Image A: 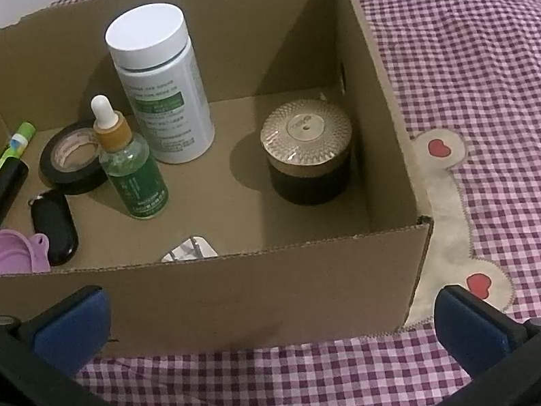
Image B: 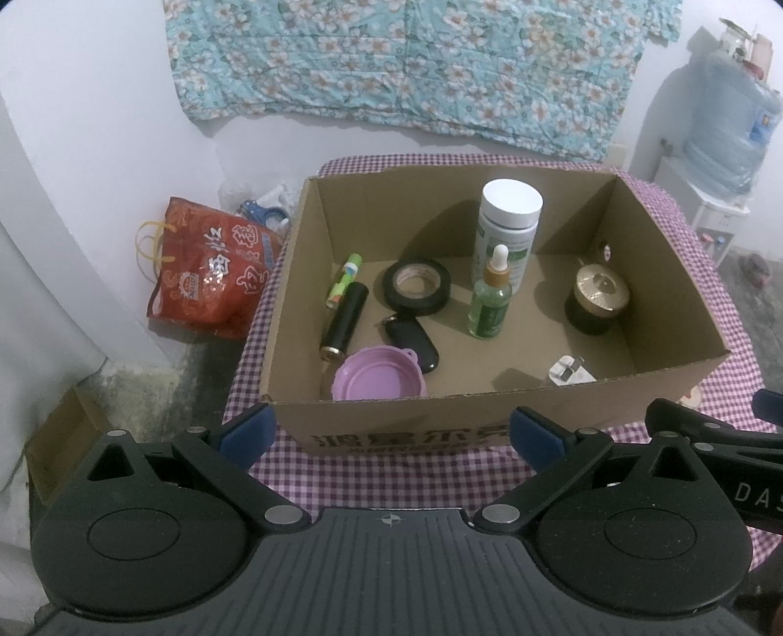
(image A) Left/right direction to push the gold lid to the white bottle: left.
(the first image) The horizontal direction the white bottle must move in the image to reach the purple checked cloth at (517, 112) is right.
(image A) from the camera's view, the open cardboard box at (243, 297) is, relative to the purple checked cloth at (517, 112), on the left.
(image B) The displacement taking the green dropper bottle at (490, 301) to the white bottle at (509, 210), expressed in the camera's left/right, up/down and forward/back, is 13 mm to the right, 66 mm up and 15 mm back.
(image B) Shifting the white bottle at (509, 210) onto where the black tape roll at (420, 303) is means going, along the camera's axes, 62 mm to the left, 65 mm down and 63 mm forward.
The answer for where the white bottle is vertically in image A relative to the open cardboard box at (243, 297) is up.
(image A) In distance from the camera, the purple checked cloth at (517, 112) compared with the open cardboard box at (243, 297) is farther.
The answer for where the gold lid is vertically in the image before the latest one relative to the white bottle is down.
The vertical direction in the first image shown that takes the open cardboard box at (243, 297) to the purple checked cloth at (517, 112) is up.
